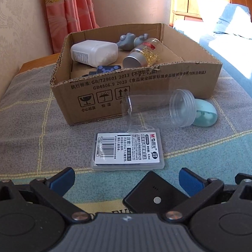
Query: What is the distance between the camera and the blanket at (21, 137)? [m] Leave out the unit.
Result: 0.215
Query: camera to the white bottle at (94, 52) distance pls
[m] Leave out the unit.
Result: 0.269
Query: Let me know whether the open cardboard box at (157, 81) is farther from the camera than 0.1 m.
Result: Yep
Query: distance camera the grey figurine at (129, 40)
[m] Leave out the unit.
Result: 0.332
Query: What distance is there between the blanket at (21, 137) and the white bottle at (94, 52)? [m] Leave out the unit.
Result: 0.194
